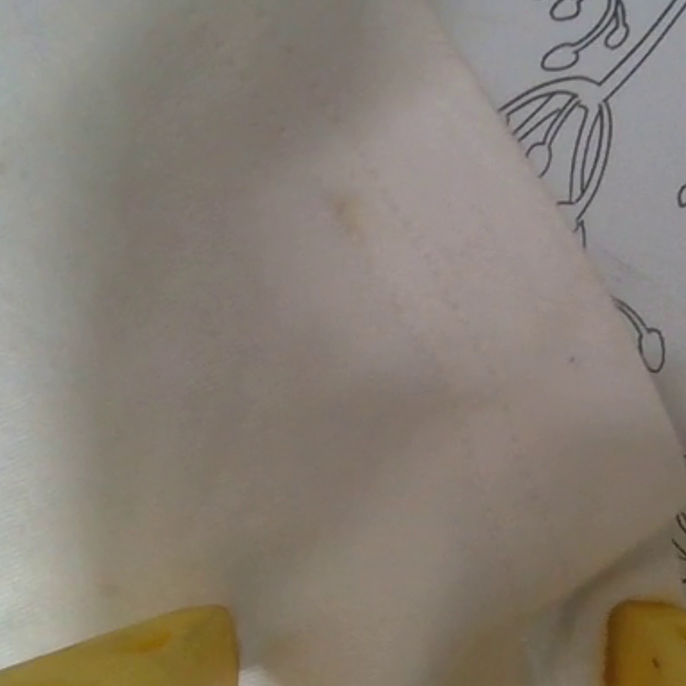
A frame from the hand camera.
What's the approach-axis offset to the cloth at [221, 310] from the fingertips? Roughly 9 millimetres ahead of the tips.
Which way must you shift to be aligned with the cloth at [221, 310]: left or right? Left for the cloth at [221, 310].
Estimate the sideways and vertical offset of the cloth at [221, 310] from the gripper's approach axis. Move the gripper 24 millimetres to the left and 43 millimetres up.
